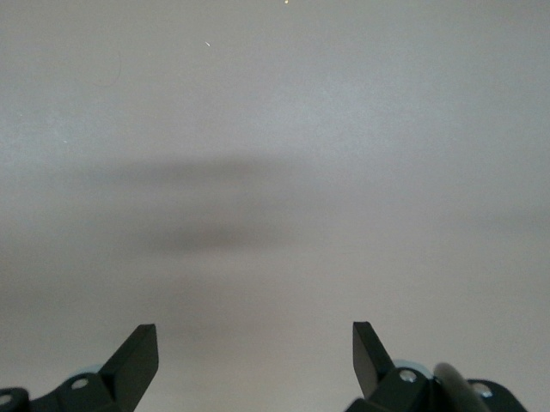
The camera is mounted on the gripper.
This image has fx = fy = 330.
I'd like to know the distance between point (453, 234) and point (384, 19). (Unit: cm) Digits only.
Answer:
31.0
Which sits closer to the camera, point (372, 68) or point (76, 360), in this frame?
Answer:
point (372, 68)
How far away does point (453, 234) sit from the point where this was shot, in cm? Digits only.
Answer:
47.9
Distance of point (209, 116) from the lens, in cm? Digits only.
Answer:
45.1
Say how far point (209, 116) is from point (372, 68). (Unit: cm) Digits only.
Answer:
22.6
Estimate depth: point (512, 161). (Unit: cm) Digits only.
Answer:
45.8
